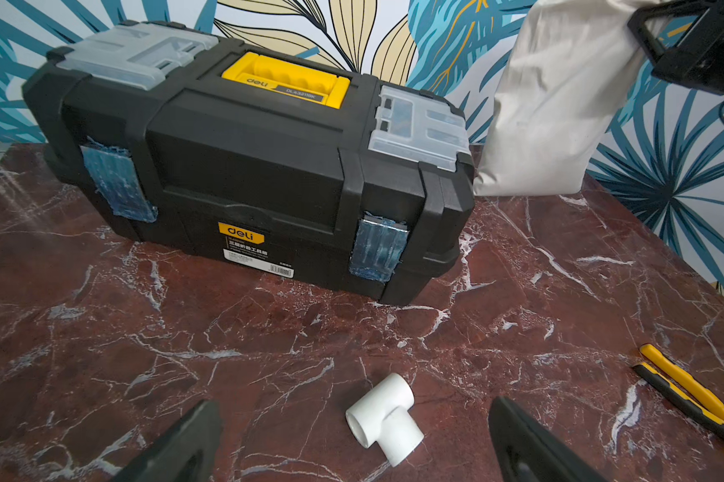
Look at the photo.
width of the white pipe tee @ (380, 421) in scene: 6.0cm
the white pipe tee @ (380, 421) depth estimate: 25.5cm
